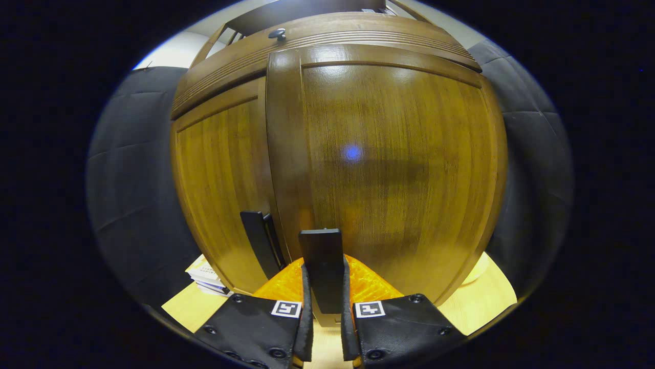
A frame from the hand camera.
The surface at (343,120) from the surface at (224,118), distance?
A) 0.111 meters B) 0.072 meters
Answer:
A)
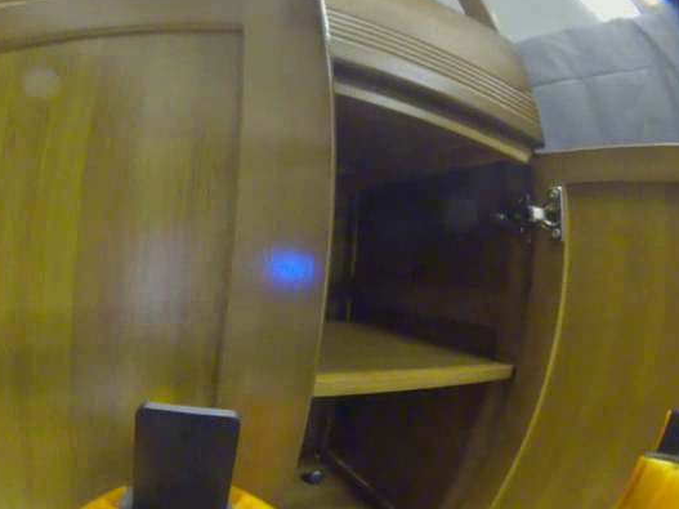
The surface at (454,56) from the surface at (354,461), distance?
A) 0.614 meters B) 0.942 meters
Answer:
A)
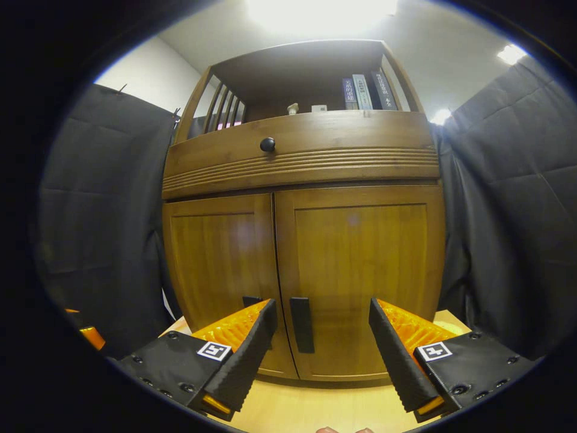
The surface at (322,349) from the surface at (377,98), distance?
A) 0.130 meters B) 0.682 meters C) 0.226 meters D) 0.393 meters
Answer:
B)
